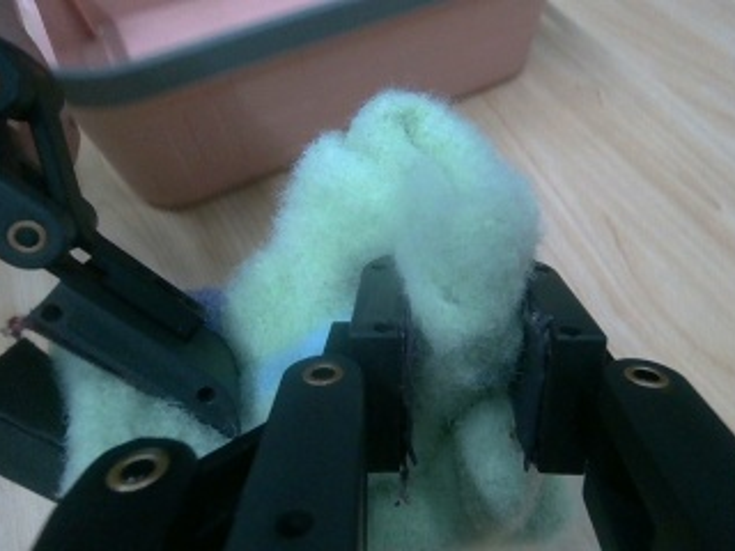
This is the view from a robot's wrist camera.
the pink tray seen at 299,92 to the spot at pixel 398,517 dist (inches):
7.9
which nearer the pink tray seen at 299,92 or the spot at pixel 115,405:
spot at pixel 115,405
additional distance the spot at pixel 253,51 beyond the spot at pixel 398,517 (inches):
4.9
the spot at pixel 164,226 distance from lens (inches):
10.2
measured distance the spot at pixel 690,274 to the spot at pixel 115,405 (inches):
9.7
